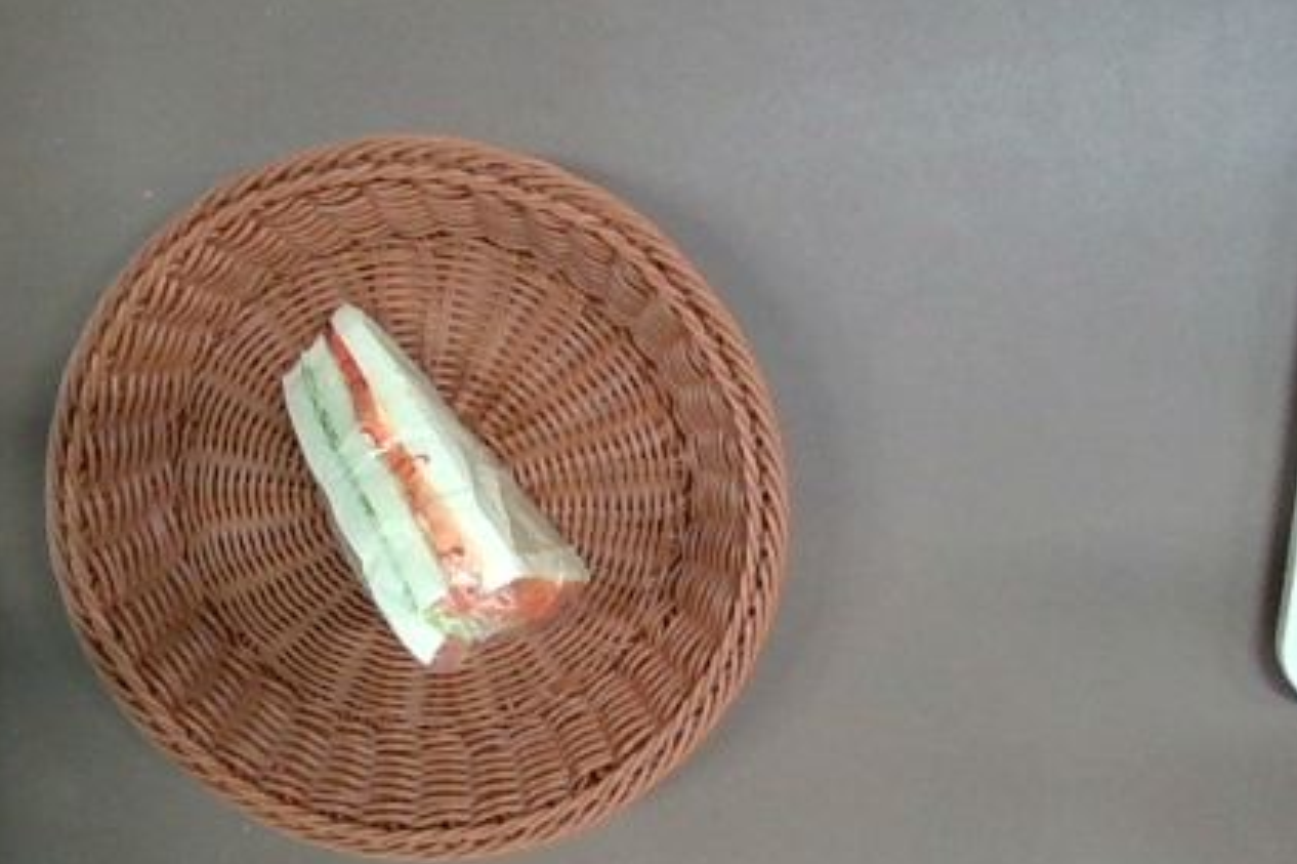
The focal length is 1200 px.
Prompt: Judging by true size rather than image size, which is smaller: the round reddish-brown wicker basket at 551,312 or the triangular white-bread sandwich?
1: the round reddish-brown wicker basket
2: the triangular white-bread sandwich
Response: 2

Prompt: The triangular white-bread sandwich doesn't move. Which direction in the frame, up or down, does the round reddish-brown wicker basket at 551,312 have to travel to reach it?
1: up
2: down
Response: 2

